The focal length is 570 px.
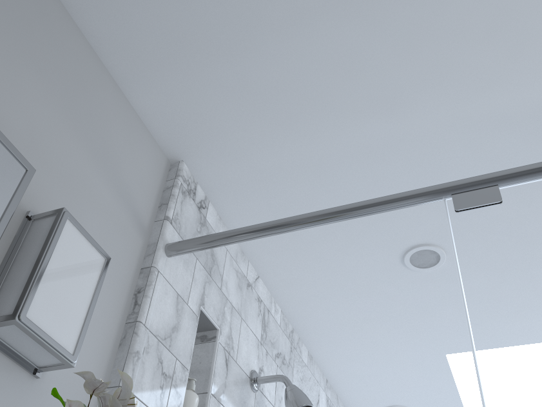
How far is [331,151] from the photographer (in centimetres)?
165

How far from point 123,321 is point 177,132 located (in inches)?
22.7

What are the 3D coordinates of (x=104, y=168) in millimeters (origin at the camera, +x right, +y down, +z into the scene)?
(-406, -86, 1393)

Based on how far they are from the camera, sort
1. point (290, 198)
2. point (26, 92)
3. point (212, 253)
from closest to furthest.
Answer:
point (26, 92)
point (290, 198)
point (212, 253)

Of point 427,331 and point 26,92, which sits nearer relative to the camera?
point 26,92

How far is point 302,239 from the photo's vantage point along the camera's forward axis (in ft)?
19.8

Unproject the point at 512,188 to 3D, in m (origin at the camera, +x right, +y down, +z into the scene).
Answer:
(2.24, -0.14, 5.33)

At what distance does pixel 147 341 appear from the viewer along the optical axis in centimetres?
523

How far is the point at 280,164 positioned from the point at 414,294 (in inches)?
165

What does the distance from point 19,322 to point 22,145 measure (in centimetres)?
39

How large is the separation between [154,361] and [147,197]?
3891 mm

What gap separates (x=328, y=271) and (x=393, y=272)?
0.66 metres

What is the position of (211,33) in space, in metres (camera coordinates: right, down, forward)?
(-0.15, -0.42, 1.41)

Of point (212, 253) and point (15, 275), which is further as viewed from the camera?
point (212, 253)

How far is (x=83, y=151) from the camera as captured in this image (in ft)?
4.35

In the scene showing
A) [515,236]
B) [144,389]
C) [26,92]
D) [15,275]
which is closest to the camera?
[15,275]

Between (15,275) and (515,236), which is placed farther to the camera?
(515,236)

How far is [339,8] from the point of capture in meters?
1.34

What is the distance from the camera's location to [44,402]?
105 centimetres

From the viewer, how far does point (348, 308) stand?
5753 millimetres

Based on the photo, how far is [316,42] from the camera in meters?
1.41

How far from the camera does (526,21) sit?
1331 millimetres

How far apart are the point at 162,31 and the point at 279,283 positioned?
15.7 ft
